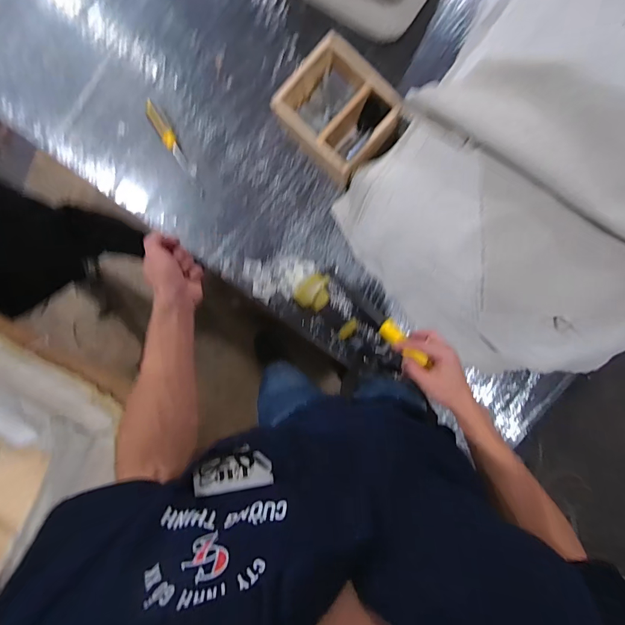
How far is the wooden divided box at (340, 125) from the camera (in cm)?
81.5
